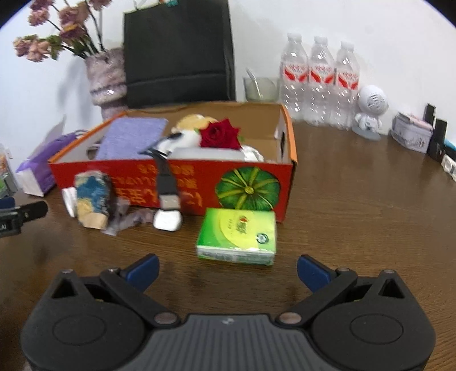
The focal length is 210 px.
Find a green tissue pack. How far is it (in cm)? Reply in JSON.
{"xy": [236, 236], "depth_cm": 18.0}
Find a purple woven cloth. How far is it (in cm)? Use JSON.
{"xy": [128, 135], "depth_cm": 28.7}
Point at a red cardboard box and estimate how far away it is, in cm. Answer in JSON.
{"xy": [265, 124], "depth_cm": 36.7}
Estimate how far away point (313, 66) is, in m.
0.372
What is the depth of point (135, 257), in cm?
19.0
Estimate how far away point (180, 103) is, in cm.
43.4
